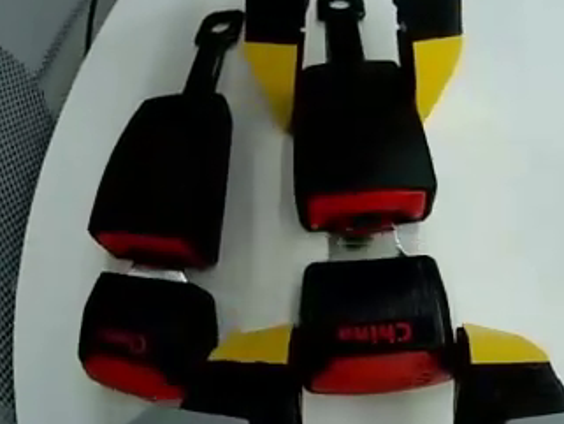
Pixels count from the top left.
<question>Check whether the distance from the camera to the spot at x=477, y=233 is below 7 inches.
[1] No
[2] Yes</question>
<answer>2</answer>
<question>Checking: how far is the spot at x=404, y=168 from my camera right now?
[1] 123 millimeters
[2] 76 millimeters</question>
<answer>1</answer>
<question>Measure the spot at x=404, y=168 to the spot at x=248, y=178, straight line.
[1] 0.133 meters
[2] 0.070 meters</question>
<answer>2</answer>
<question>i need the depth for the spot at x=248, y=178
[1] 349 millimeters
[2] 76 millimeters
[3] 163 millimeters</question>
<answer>3</answer>
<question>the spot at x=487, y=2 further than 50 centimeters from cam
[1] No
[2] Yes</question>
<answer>1</answer>
